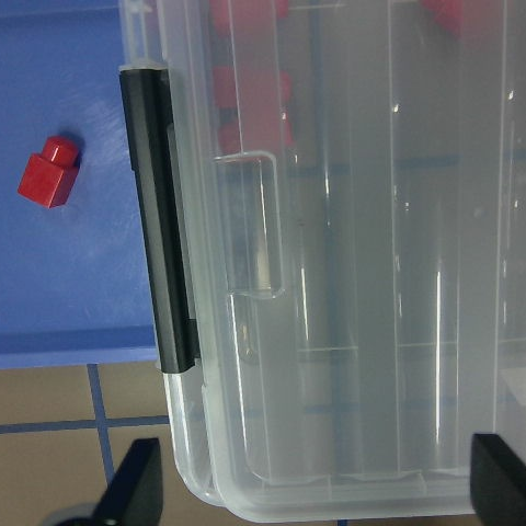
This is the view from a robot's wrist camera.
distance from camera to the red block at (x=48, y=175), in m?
0.424
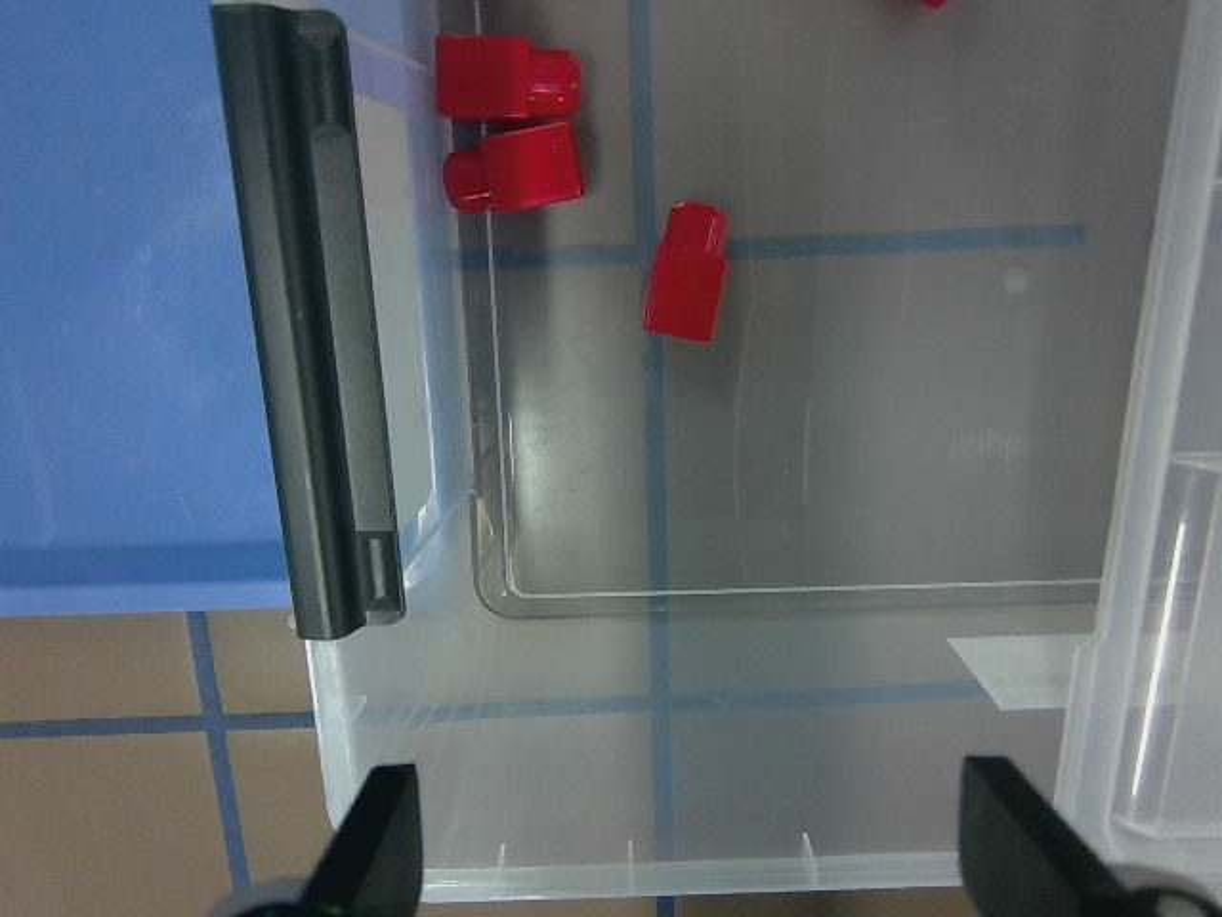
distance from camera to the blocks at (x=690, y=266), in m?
0.374
